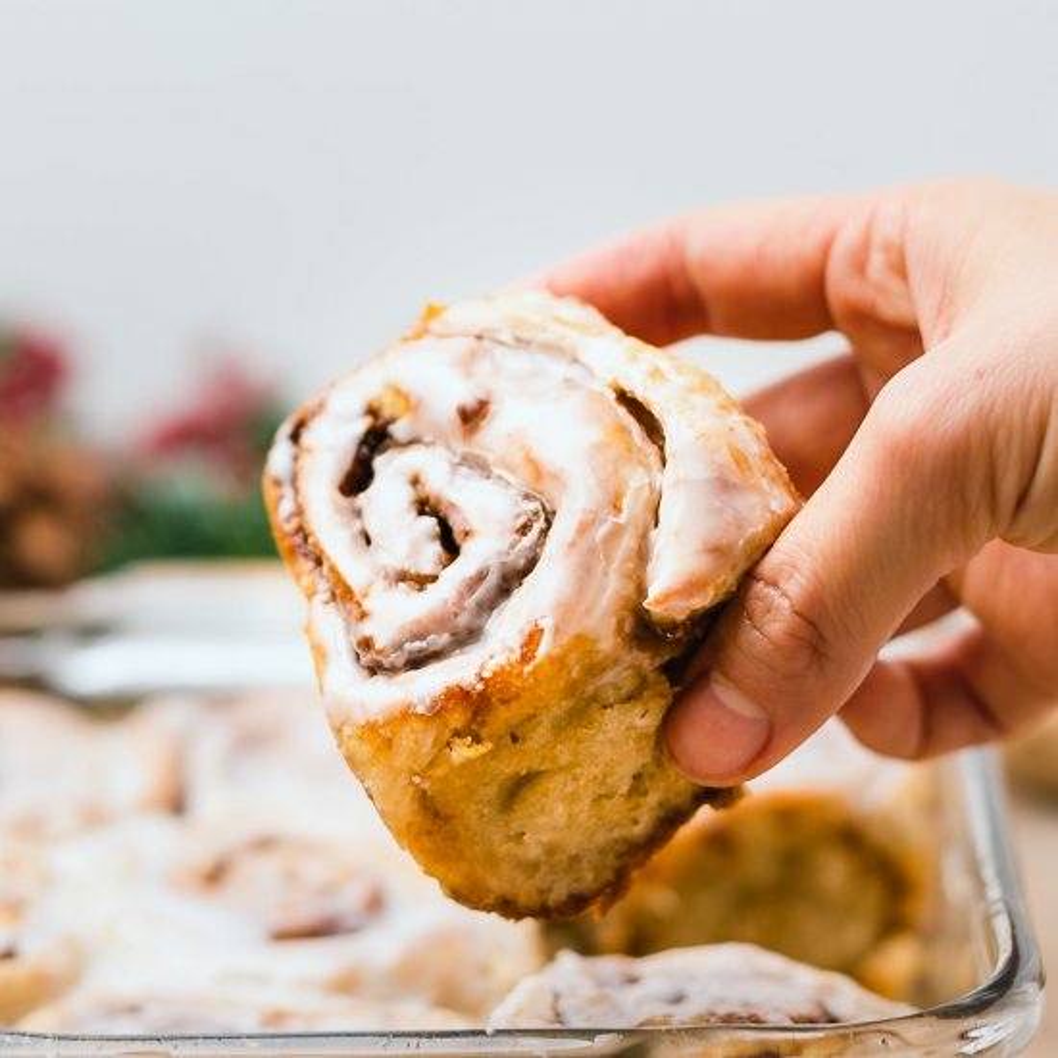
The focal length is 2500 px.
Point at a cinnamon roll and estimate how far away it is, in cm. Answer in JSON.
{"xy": [520, 587], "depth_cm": 34.7}
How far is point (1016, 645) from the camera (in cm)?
44.8
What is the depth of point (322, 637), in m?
0.357
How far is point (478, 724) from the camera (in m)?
0.341
